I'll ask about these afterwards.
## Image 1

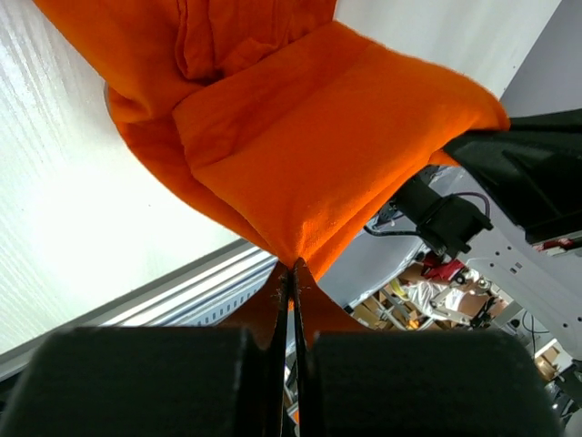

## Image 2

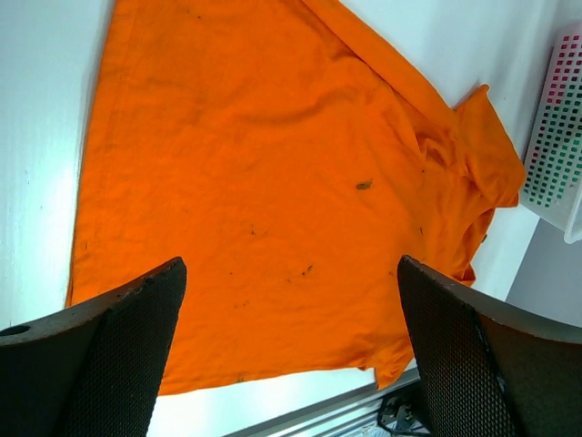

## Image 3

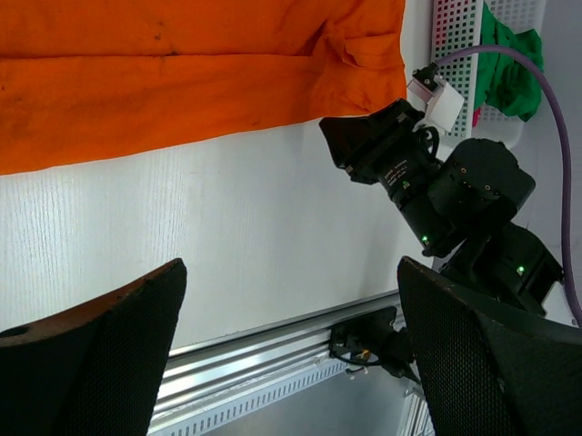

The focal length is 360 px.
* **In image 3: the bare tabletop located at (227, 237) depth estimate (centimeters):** 46.9
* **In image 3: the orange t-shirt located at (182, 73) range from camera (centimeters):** 37.2
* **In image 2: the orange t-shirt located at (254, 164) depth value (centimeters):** 30.5
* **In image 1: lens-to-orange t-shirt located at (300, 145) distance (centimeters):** 17.4
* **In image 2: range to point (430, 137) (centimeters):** 40.8
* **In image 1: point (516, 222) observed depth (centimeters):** 22.1
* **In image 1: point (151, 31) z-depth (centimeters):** 17.7
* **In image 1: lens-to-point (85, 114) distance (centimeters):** 20.4
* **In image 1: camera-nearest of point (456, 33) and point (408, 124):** point (408, 124)
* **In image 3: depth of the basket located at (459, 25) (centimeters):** 57.8
